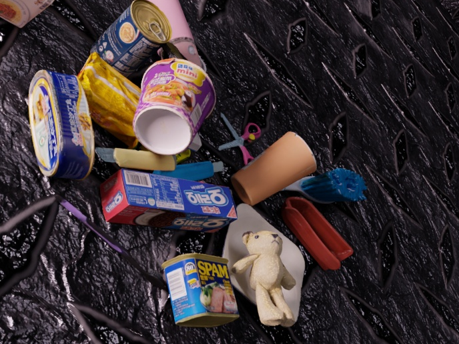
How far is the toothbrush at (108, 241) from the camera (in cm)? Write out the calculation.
Edges: (60, 200), (165, 289)
Physical size across the line of sight ≈ 17.7 cm
Size in the image = √((165 - 60)² + (289 - 200)²) = 138 px
Focal length ≈ 610 px
Depth = focal length · physical size / size in the image = 610 · 17.7 / 138 = 78.2 cm
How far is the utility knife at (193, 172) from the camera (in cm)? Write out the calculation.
Edges: (153, 173), (223, 165)
Physical size across the line of sight ≈ 11.0 cm
Size in the image = √((223 - 153)² + (173 - 165)²) = 70 px
Depth = focal length · physical size / size in the image = 610 · 11.0 / 70 = 95.9 cm
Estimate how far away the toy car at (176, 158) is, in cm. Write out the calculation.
Edges: (141, 149), (190, 149)
Physical size across the line of sight ≈ 7.4 cm
Size in the image = 190 - 141 = 49 px
Depth = focal length · physical size / size in the image = 610 · 7.4 / 49 = 92.1 cm
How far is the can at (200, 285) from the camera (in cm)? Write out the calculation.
Edges: (193, 253), (210, 327)
Physical size across the line of sight ≈ 10.1 cm
Size in the image = √((210 - 193)² + (327 - 253)²) = 76 px
Depth = focal length · physical size / size in the image = 610 · 10.1 / 76 = 81.1 cm
